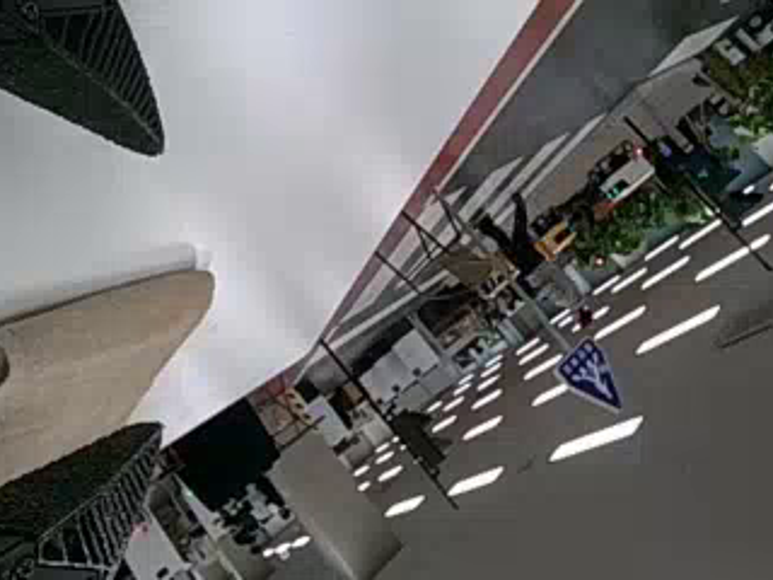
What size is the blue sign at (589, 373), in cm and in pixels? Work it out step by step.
True size: about 47.3 cm
Edge pixels: (569, 353), (622, 406)
Apparent size = sqrt((622 - 569)^2 + (406 - 353)^2) = 75 px
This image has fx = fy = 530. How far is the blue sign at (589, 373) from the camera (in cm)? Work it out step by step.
Distance from the camera = focal length * true size / apparent size = 530 * 47.3 / 75 = 334.3 cm
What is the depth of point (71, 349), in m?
0.37
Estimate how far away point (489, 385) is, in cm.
932.6
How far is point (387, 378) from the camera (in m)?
9.08
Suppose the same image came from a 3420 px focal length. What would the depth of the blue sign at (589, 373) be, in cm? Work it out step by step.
Distance from the camera = focal length * true size / apparent size = 3420 * 47.3 / 75 = 2156.9 cm
